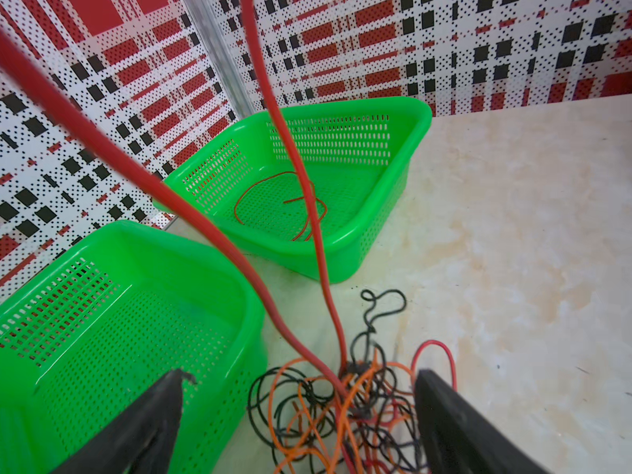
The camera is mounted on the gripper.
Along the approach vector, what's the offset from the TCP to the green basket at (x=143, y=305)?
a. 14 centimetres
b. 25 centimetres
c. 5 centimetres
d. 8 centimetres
b

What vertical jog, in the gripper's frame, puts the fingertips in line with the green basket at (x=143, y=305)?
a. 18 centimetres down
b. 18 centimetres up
a

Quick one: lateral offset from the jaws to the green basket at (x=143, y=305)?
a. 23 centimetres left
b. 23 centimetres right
a

